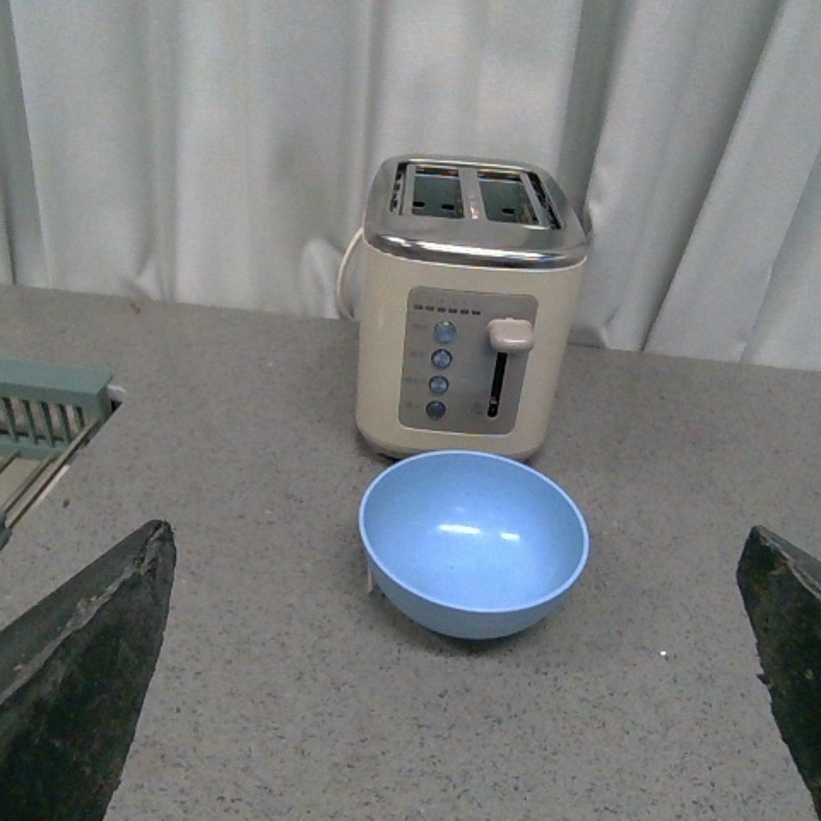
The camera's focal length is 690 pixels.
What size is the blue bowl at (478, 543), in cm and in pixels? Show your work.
Physical size ≈ 13.1 cm
Edge pixels: (365, 545), (587, 545)
Apparent size = 587 − 365 = 222 px
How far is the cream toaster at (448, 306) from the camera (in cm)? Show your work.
Physical size ≈ 14.4 cm
Edge pixels: (360, 304), (572, 310)
Apparent size = √((572 − 360)² + (310 − 304)²) = 212 px
Distance from the camera = focal length × physical size ÷ apparent size = 690 × 14.4 ÷ 212 = 46.9 cm
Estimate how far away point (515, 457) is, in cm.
51.9
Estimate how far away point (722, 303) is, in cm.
67.5
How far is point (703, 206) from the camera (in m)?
0.62
